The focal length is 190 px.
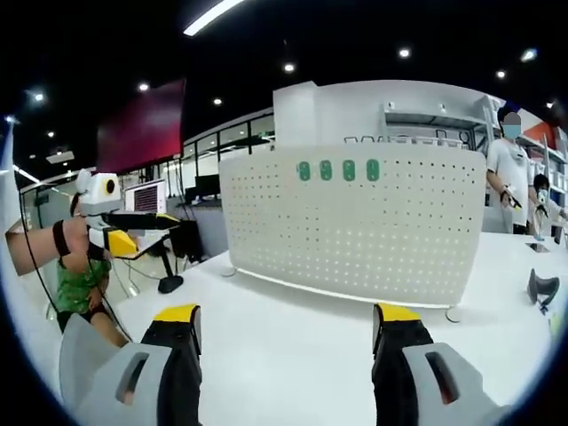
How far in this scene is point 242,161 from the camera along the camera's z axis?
1.642 feet

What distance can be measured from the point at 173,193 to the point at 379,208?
5987 millimetres

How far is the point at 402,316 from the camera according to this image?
0.257ft

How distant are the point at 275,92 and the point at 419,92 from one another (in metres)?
2.308

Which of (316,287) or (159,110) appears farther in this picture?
(159,110)

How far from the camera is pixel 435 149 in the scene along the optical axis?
0.265 meters

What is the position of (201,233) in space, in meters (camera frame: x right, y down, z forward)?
(-1.204, 0.204, 2.463)

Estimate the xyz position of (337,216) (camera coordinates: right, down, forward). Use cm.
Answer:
(11.2, -0.7, 40.5)

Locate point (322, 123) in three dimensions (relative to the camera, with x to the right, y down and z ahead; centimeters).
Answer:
(55.3, -148.5, 261.0)

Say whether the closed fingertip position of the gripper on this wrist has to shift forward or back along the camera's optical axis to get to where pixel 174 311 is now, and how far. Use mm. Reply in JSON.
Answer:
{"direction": "back", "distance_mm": 40}

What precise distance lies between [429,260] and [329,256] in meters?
0.241

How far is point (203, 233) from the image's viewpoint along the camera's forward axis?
2453 millimetres

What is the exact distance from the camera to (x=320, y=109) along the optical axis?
2541 millimetres

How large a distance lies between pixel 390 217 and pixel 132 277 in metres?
2.916

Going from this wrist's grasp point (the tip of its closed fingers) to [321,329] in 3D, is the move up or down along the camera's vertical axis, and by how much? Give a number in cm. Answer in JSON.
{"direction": "down", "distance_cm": 17.7}

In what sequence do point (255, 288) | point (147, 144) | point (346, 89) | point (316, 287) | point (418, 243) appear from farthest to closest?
point (346, 89)
point (147, 144)
point (255, 288)
point (316, 287)
point (418, 243)

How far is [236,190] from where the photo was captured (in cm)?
53.8

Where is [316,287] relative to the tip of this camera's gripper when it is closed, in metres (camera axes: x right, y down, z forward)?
(0.068, 0.127, 0.352)

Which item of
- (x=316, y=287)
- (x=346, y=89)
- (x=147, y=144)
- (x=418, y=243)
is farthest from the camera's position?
(x=346, y=89)

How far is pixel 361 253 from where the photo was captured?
0.397m

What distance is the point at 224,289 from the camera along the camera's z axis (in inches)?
19.92

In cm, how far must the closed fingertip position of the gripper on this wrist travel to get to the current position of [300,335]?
27.4

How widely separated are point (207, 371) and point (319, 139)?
281.5cm

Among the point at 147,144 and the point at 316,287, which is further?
the point at 147,144

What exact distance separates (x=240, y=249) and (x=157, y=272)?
7.504 feet

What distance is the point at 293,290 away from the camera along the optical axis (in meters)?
0.496

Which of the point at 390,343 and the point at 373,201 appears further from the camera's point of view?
the point at 373,201
